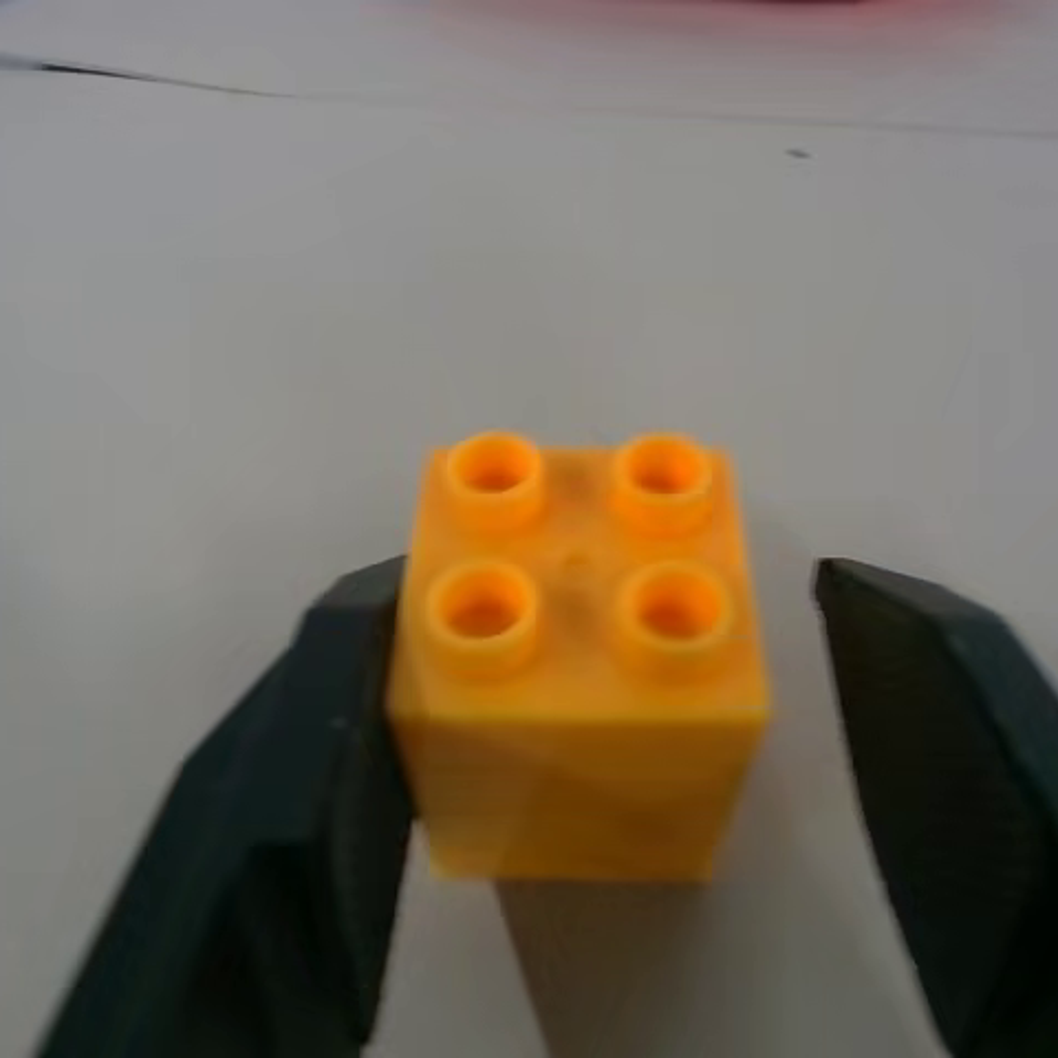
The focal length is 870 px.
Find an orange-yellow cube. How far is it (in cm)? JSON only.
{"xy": [578, 695], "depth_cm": 6.9}
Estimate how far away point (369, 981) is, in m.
0.07
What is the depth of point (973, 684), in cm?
7.0
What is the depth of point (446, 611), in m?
0.08
